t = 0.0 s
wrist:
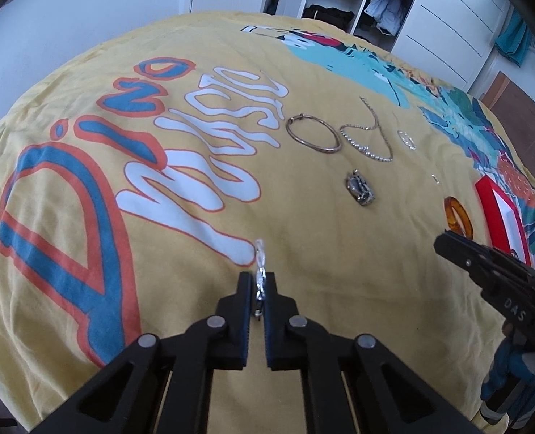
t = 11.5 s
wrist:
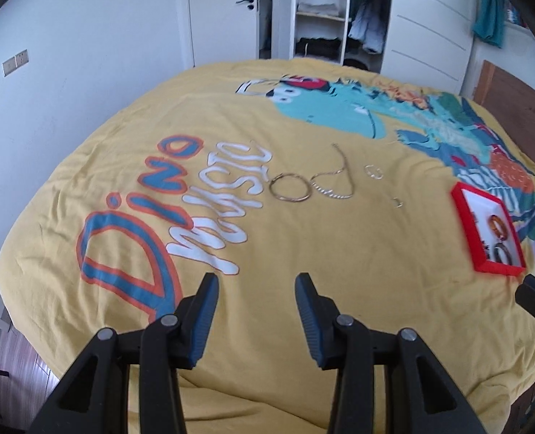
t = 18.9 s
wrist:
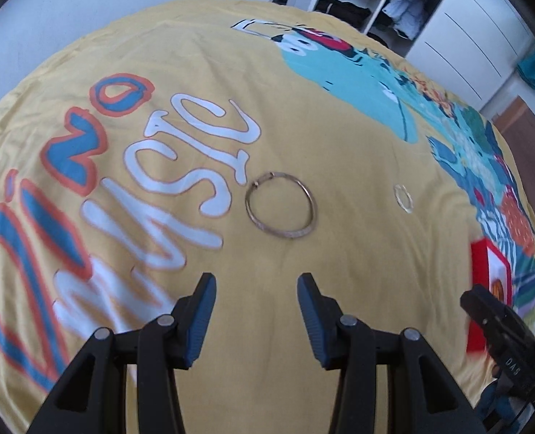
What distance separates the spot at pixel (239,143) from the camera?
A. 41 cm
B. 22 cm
B.
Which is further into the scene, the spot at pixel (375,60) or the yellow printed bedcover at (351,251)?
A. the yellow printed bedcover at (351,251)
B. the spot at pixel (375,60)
B.
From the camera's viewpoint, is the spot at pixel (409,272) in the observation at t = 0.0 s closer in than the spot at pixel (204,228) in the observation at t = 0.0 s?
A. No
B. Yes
A.
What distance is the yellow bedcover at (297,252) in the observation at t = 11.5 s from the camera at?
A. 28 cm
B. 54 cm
A.
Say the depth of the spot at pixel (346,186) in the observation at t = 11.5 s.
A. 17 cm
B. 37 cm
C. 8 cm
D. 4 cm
B.
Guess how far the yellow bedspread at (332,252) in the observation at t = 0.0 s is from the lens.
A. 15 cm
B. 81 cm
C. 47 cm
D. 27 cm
A.
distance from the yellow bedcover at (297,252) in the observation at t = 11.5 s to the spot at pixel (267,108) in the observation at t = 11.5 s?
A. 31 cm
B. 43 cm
B.
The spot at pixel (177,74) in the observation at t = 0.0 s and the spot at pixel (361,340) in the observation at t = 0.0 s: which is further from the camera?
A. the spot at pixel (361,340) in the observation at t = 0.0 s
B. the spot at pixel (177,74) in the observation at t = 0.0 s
B.
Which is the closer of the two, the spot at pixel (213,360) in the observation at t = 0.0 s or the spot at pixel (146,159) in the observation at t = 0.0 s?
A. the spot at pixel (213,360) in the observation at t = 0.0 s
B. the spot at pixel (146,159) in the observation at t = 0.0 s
A.
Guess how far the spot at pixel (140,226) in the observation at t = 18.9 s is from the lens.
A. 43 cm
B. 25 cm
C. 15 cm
C.
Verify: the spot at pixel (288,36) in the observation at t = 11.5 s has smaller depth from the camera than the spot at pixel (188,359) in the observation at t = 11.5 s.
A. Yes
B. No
B.
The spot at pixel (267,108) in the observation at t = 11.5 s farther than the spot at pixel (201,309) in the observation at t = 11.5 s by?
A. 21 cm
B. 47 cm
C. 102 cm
B.
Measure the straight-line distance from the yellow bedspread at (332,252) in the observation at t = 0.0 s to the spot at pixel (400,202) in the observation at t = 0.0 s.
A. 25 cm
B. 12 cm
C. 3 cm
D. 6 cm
B.
